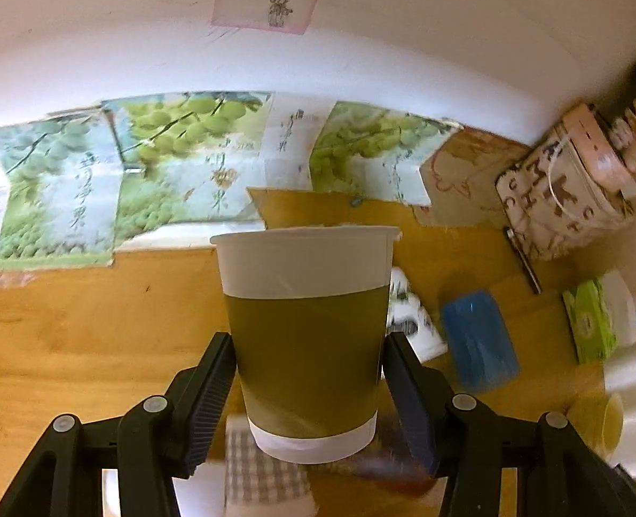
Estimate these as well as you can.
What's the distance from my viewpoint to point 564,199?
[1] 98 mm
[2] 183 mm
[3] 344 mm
[3] 344 mm

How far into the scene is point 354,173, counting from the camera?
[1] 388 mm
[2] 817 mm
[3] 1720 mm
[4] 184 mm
[1] 388 mm

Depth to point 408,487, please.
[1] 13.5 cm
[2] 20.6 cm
[2] 20.6 cm

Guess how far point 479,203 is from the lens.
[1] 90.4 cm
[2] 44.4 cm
[2] 44.4 cm

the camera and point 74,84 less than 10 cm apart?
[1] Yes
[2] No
[2] No

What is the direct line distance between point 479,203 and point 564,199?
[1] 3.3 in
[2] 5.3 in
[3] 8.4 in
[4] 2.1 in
[2] 5.3 in

